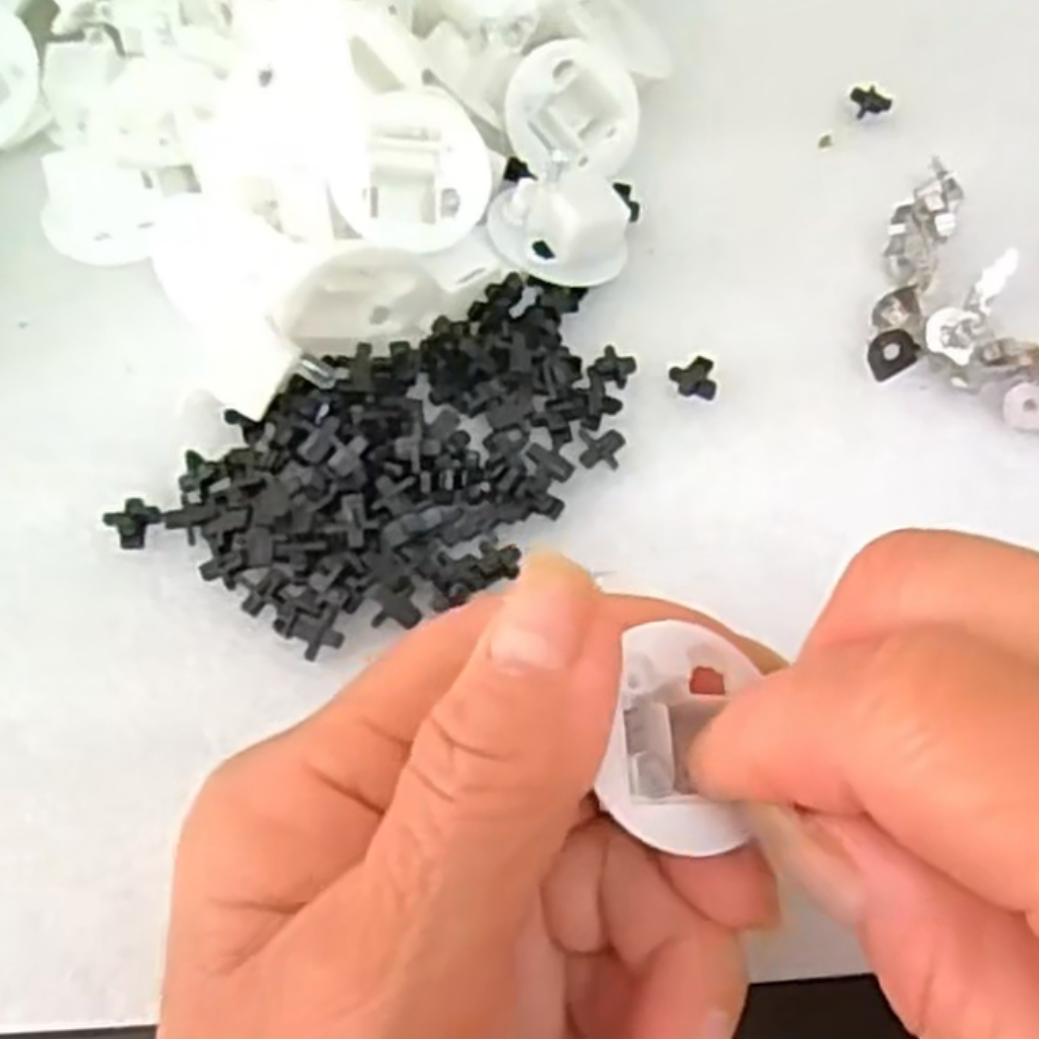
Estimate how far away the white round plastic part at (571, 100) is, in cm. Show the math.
Edges: (571, 38), (572, 165)
Real span: about 3.1 cm
Span in the image = sqrt((572 - 571)^2 + (165 - 38)^2) = 127 px
Focal length: about 1150 px
Distance from the camera = focal length * real span / span in the image = 1150 * 3.1 / 127 = 28.1 cm
